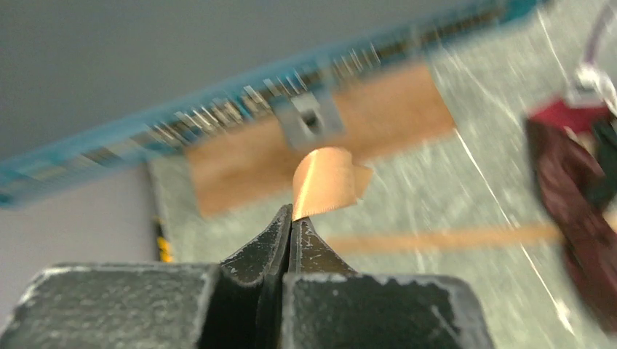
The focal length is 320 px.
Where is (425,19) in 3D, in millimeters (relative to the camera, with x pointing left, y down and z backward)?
(-77, -103, -205)

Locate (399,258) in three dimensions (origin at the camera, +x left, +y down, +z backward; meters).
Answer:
(-0.136, 0.121, -0.463)

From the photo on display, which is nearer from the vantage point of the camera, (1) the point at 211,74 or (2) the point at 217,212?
(1) the point at 211,74

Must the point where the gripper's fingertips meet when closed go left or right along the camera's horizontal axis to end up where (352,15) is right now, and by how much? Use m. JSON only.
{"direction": "right", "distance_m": 0.036}

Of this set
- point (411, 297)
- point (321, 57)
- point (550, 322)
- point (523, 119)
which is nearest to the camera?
point (411, 297)

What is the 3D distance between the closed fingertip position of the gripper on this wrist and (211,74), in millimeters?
119

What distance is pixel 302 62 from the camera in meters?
0.202

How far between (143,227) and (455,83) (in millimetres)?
578

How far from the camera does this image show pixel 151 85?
0.695ft

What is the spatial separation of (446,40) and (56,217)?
43.3cm

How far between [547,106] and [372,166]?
29.9 cm

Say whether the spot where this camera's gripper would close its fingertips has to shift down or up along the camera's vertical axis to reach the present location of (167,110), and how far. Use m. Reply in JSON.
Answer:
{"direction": "up", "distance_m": 0.061}

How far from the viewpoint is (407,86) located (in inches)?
20.92

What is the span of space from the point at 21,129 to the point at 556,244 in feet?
2.008

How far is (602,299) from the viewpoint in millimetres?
375

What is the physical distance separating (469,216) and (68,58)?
50.6 centimetres

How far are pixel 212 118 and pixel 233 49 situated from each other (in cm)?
4.9

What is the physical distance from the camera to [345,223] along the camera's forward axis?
0.488 m

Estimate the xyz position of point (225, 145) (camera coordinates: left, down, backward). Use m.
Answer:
(0.140, -0.054, -0.538)

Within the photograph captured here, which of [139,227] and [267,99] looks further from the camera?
[139,227]

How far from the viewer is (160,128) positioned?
215 mm

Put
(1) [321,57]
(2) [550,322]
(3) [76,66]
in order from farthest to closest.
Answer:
(2) [550,322]
(3) [76,66]
(1) [321,57]

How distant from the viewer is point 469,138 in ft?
1.653

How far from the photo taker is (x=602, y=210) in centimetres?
41.5

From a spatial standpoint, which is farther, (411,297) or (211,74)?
(211,74)

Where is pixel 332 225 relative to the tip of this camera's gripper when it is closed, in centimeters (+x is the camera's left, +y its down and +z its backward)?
(-4.5, 5.8, -34.0)

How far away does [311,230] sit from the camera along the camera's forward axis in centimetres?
11.1
